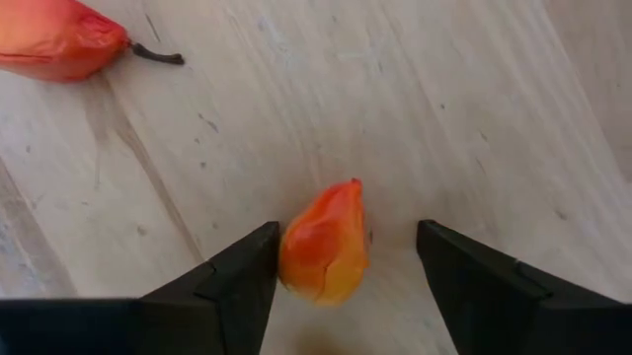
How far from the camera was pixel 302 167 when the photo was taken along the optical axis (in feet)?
0.353

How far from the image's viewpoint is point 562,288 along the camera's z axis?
0.201 feet

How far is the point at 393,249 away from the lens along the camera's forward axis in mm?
109

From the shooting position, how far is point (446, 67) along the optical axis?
0.339 feet

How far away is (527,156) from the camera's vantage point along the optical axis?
0.344ft

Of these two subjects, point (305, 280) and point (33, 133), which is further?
point (33, 133)

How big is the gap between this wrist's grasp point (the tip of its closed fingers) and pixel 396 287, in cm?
2.5

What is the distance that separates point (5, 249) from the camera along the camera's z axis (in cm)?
11.3

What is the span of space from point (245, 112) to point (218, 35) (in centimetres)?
2.7

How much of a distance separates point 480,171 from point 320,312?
7.3 cm

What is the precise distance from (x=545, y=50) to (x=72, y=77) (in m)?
0.153

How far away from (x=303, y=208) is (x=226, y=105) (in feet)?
0.142

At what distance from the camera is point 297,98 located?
106mm

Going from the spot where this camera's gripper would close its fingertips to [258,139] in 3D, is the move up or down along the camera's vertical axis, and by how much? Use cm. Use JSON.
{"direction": "up", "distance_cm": 3.2}

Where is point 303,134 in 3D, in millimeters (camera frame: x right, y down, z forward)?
(-5, -15, 107)

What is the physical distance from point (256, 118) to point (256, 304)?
0.058m

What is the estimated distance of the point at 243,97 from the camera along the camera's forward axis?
106mm

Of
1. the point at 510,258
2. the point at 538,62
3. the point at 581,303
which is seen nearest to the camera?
the point at 581,303

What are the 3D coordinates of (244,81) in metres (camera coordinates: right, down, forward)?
(-0.024, -0.032, 0.106)

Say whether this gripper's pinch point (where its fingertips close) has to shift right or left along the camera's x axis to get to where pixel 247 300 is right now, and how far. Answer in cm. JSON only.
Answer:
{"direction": "left", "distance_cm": 2.7}

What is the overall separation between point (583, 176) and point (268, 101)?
107 millimetres

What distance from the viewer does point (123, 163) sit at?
0.359 ft

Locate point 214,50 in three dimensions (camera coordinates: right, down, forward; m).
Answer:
(-0.034, -0.042, 0.105)

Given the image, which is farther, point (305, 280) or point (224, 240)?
point (224, 240)

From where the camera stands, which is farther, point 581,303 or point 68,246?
point 68,246

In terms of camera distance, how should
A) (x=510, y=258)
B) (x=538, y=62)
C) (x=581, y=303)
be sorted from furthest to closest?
(x=538, y=62) → (x=510, y=258) → (x=581, y=303)

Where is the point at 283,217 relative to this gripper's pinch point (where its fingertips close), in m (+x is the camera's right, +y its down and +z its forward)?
(-0.022, -0.005, 0.000)
